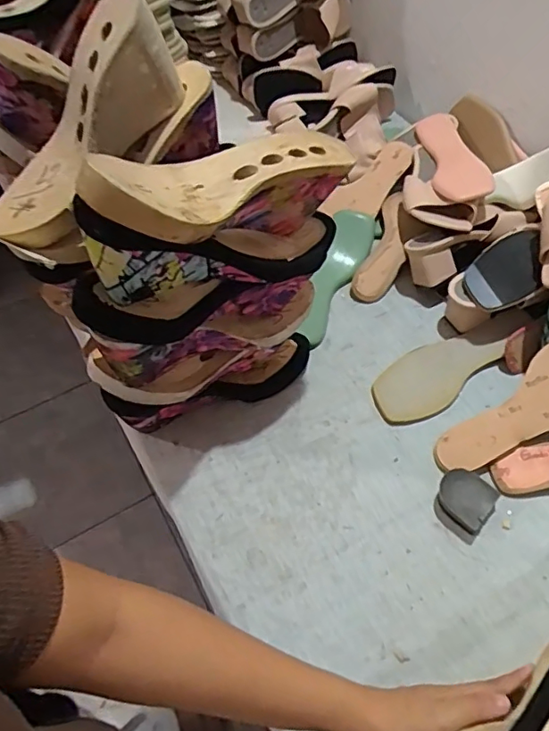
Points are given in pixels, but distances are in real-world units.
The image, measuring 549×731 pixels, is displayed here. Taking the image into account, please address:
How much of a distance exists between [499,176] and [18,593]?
2.562 ft

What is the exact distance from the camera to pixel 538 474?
594 millimetres

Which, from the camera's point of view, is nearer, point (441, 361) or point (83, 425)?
point (441, 361)

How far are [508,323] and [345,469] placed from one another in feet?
0.923

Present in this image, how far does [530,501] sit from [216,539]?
0.345 metres

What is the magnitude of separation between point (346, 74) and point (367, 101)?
0.077 meters

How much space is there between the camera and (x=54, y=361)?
1.526 m

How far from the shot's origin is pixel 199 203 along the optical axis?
426 millimetres

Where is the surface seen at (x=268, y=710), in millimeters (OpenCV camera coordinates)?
(-3, 234, 381)

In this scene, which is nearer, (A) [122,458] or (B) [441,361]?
(B) [441,361]

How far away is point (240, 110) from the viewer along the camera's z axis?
3.294ft

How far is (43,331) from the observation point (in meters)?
1.552

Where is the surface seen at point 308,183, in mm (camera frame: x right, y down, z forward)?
(29, -154, 457)

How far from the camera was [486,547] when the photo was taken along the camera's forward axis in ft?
1.873

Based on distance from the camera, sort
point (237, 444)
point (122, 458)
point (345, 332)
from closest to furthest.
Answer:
point (237, 444)
point (345, 332)
point (122, 458)

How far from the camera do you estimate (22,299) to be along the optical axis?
159.2 centimetres

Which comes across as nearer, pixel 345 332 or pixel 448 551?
pixel 448 551

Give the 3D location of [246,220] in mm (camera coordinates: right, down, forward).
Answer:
(-23, -124, 465)

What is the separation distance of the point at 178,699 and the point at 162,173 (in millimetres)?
376

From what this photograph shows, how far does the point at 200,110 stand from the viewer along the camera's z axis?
48.6 cm

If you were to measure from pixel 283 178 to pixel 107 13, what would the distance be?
18.3 centimetres

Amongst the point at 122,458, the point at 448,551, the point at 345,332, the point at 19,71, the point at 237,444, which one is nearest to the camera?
the point at 19,71

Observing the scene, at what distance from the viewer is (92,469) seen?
1403 millimetres
